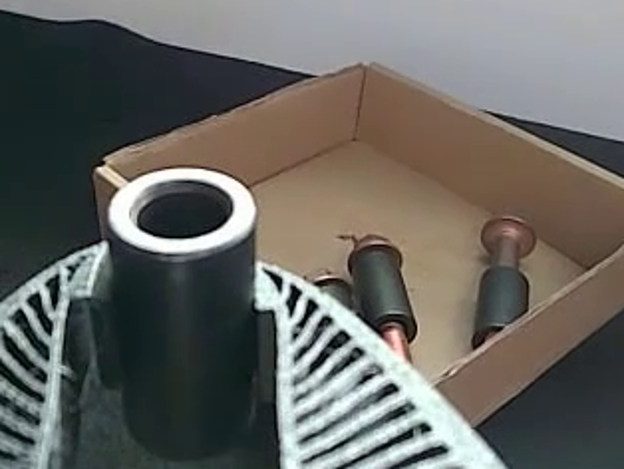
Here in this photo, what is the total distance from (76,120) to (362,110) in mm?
150

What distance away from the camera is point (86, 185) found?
1.336 feet

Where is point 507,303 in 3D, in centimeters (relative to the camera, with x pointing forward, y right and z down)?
(32.7, 6.9, 2.4)

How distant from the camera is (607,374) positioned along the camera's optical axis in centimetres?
33.1

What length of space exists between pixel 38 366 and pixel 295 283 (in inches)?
1.47

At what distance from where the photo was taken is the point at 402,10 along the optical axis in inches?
19.24

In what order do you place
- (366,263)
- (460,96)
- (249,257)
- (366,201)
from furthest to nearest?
(460,96), (366,201), (366,263), (249,257)

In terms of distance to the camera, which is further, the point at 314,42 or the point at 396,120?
the point at 314,42

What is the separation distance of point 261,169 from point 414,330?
0.403ft

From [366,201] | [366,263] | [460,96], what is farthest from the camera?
[460,96]

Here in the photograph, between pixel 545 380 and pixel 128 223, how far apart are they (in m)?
0.240

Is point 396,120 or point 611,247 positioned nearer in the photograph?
point 611,247

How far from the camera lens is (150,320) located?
0.389 feet

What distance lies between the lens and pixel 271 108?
16.05 inches

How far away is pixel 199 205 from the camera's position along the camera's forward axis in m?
0.126

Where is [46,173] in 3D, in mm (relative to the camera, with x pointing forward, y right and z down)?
(413, -125, -28)

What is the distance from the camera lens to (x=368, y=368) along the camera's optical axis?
0.108 m

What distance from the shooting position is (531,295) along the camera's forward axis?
0.360 metres

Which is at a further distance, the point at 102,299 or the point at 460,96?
the point at 460,96

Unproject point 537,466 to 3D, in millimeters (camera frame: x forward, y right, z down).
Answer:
(294, 69, 71)

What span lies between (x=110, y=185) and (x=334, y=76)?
0.484ft

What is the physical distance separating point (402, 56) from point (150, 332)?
406mm

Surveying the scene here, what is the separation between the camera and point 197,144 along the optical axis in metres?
0.377
